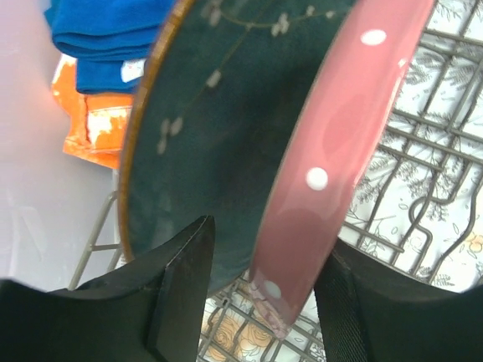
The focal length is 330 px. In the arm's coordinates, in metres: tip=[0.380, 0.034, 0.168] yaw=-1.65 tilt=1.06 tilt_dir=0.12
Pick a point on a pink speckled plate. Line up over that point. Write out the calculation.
Pink speckled plate: at (346, 110)
Where the gripper would land: (316, 229)
Gap right in the image ≈ 0.045 m
Gap up in the image ≈ 0.029 m
Image right, in the arm's axes = (cos(yaw), sin(yaw)) = (cos(-1.65), sin(-1.65)) = (-0.079, -0.997)
Image up, in the arm's axes = (-sin(yaw), cos(yaw)) = (0.997, -0.079)
Move = gap right · image right + gap up · image up = 0.045 · (-0.079, -0.997) + 0.029 · (0.997, -0.079) = (0.025, -0.047) m
Target = tip + move = (0.380, 0.034) + (0.025, -0.047) = (0.405, -0.013) m
Length of the move = √(0.025² + (-0.047)²) = 0.053 m
Lined up already (within 0.02 m)? 0.053 ≥ 0.02, so no
